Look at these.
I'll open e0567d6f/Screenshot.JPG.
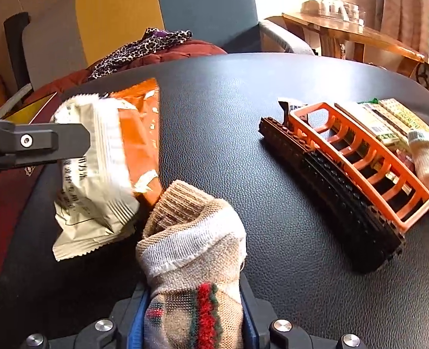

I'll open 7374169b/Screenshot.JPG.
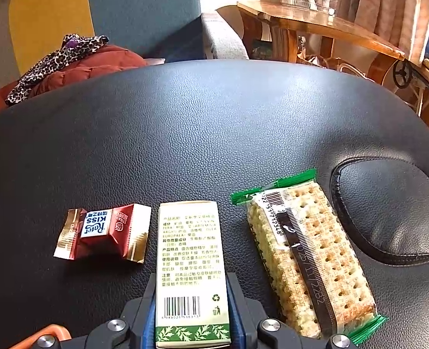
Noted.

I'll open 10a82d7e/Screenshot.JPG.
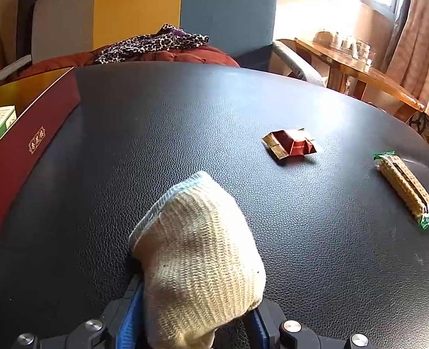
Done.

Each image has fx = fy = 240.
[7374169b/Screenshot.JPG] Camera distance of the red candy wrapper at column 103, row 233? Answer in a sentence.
The distance between the lens and the red candy wrapper at column 103, row 233 is 121 millimeters.

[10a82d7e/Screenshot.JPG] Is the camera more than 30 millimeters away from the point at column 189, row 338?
yep

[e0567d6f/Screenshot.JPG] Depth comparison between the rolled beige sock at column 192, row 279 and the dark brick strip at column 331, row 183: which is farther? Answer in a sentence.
From the camera's viewpoint, the farther of the rolled beige sock at column 192, row 279 and the dark brick strip at column 331, row 183 is the dark brick strip.

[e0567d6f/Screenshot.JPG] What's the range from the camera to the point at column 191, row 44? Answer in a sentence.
Seen from the camera, the point at column 191, row 44 lies at a depth of 628 millimeters.

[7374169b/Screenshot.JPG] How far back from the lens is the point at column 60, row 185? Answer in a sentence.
The camera is separated from the point at column 60, row 185 by 174 millimeters.

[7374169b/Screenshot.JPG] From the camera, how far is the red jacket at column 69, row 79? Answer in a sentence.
The camera sees the red jacket at column 69, row 79 at a depth of 426 millimeters.

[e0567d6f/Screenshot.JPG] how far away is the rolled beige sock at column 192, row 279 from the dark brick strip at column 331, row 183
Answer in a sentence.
Between the dark brick strip at column 331, row 183 and the rolled beige sock at column 192, row 279, the distance is 115 millimeters.

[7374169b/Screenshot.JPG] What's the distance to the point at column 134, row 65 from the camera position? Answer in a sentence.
Looking through the camera, the point at column 134, row 65 is about 473 millimeters away.

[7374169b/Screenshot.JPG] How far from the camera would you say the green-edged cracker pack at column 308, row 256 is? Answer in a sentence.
From the lens, the green-edged cracker pack at column 308, row 256 is about 112 millimeters away.

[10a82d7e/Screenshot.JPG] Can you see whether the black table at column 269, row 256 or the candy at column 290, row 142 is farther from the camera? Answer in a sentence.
Between the black table at column 269, row 256 and the candy at column 290, row 142, the more distant from the lens is the candy.

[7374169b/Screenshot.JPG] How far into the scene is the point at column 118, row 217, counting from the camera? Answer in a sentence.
Relative to the camera, the point at column 118, row 217 sits at a depth of 132 millimeters.

